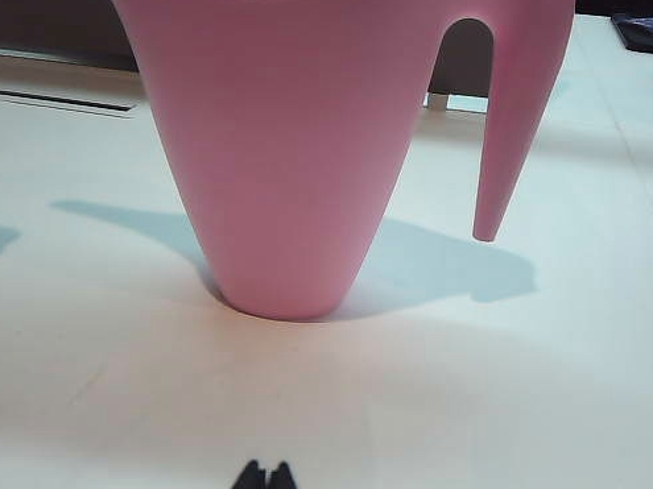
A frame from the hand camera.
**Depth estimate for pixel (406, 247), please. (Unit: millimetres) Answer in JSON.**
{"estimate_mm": 438}

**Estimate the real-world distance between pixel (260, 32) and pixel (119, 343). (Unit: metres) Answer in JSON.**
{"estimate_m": 0.189}

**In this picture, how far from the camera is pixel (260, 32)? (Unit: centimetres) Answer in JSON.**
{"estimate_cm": 24.7}

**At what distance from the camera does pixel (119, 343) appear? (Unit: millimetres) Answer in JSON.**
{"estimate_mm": 335}

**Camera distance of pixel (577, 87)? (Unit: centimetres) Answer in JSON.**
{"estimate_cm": 81.1}

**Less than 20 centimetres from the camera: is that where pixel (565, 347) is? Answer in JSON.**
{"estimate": false}

